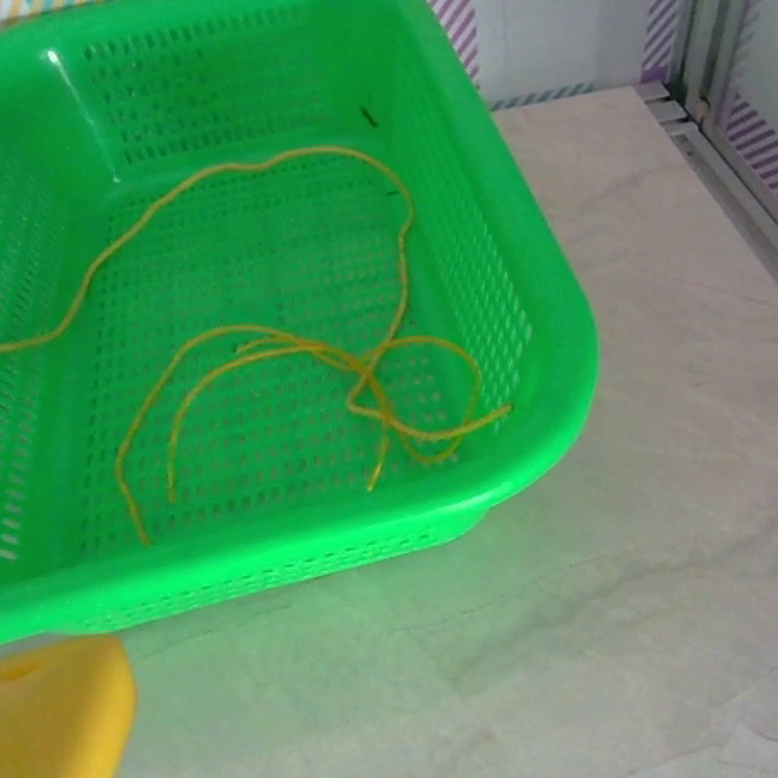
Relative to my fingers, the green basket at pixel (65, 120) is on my left.
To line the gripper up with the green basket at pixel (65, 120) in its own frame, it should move 236 mm to the left and 54 mm up.
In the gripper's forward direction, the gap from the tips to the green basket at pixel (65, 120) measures 365 mm.
